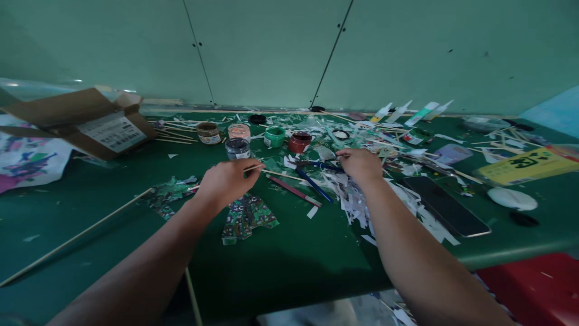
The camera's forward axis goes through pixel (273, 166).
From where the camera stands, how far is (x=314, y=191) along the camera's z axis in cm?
30.4

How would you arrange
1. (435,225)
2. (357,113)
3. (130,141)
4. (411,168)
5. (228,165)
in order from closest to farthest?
(228,165)
(435,225)
(130,141)
(411,168)
(357,113)

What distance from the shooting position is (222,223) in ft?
0.799

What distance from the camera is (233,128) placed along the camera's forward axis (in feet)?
1.267

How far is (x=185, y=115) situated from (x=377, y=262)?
643 mm

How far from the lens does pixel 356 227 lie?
0.845 feet

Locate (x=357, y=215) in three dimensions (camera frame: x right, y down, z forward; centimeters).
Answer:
(15.6, 12.1, 27.1)

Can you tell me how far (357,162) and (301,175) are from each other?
11.7cm

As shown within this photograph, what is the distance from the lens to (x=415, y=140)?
1.500 ft

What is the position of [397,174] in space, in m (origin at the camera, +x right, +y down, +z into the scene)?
(0.310, 0.028, 0.363)

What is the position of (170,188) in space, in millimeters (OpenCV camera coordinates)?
(-196, 57, 282)

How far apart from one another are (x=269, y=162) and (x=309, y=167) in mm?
96

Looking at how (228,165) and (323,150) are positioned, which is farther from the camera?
(323,150)

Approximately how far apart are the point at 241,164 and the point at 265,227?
0.448 feet

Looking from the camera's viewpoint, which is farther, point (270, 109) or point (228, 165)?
point (270, 109)

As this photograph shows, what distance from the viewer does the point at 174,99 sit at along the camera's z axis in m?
0.529

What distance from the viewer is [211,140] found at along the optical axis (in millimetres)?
365

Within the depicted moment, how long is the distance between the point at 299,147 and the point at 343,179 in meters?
0.144

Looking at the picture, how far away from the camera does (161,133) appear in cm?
38.6

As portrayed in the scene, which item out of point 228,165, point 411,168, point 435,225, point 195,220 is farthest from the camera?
point 411,168

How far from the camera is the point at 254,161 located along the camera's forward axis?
264 millimetres

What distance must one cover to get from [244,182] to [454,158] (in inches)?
21.16

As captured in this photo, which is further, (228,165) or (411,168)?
(411,168)
